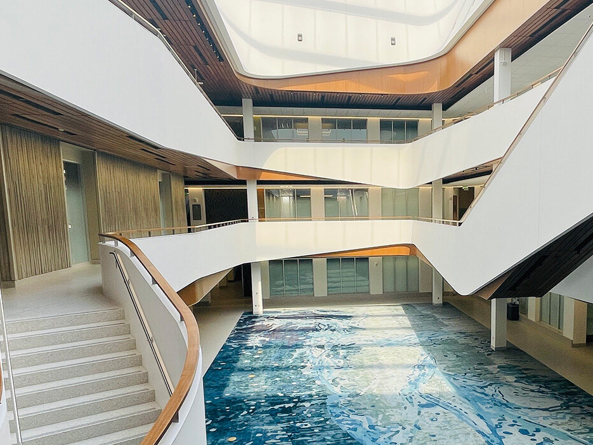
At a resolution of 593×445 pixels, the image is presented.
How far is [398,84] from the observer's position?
17.4m

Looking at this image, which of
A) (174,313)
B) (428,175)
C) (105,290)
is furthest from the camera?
(428,175)

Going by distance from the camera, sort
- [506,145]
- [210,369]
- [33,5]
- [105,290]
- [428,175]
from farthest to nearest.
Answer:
[428,175] > [210,369] > [506,145] > [105,290] > [33,5]

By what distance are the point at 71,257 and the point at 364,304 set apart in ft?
36.4

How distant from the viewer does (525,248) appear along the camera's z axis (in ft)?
22.6

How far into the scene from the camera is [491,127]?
10.8 m

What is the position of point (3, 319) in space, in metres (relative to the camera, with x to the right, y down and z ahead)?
(-3.22, 1.13, 6.30)

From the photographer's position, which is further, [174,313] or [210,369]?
[210,369]

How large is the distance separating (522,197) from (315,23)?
12.9 metres

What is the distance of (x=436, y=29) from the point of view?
17.3 metres

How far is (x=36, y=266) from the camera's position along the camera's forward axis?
11.1 metres

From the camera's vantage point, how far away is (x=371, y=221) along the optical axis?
1789cm

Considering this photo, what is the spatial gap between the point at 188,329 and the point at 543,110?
5.68 m

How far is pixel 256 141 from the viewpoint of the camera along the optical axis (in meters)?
18.0

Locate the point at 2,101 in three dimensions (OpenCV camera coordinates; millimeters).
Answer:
(-3757, -1621, 7386)

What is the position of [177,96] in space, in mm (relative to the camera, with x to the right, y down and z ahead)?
(-2222, -2560, 10383)

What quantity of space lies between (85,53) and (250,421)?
7267mm

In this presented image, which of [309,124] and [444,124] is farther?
[309,124]

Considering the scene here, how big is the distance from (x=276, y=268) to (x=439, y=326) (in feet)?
27.8

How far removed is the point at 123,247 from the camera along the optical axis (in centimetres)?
782

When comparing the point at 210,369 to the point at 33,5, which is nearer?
the point at 33,5

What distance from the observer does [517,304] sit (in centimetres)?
1711

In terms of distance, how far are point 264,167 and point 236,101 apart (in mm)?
3924
